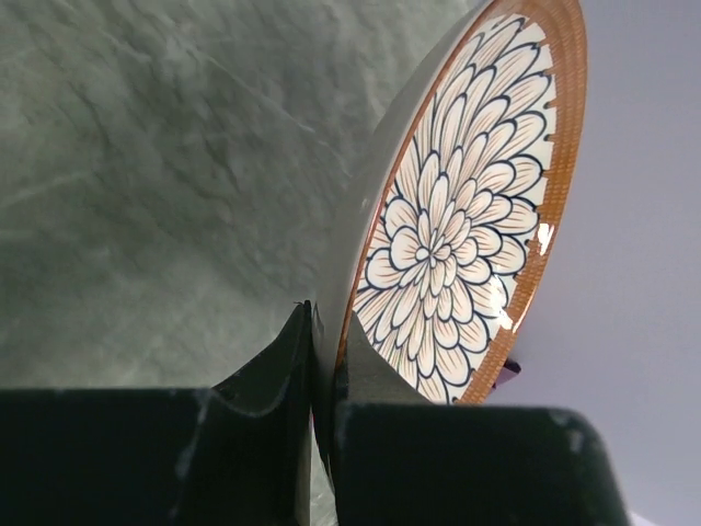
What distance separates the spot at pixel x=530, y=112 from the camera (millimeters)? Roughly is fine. about 196 mm
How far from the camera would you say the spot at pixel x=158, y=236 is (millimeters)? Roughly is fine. about 196 mm
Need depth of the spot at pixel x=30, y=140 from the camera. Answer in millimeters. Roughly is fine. about 145 mm
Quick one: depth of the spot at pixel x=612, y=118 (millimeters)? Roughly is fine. about 364 mm
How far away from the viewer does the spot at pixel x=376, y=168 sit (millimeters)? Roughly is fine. about 96 mm
